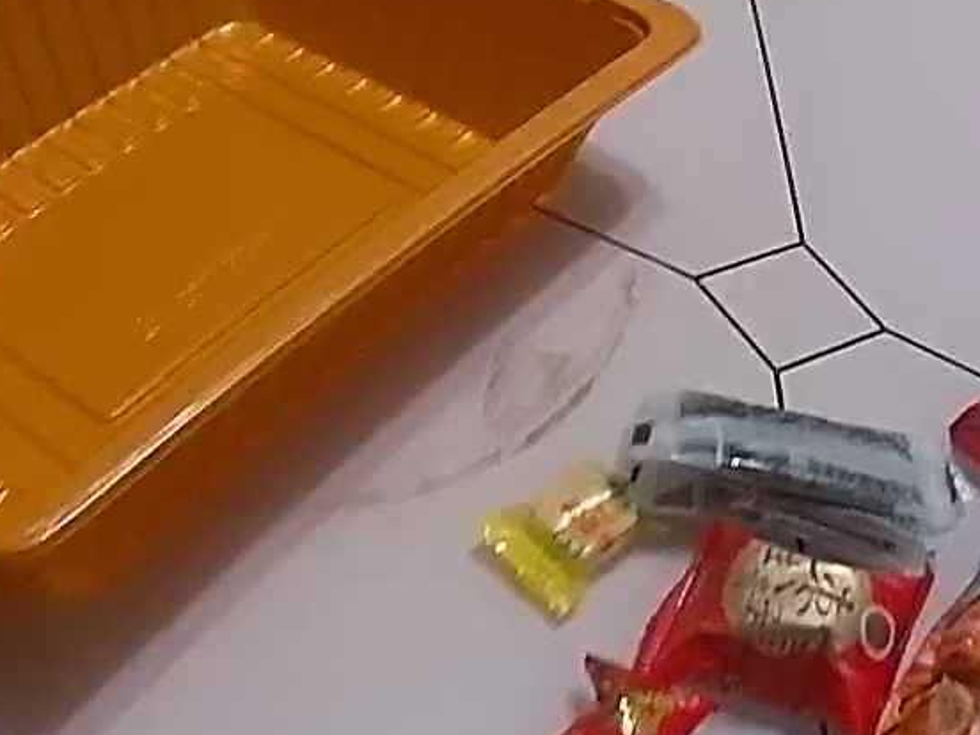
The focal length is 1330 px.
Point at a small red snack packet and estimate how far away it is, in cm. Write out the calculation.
Position in the image: (762, 622)
Endpoints: (673, 587), (901, 659)
Size in pixels = √((901 - 673)² + (659 - 587)²) = 239 px
Physical size ≈ 5.9 cm
Depth = focal length × physical size / size in pixels = 1330 × 5.9 / 239 = 32.8 cm
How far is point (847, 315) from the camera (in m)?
0.422
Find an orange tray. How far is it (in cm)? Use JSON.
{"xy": [52, 229], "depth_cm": 40.2}
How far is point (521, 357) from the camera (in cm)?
39.2
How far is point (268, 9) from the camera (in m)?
0.469
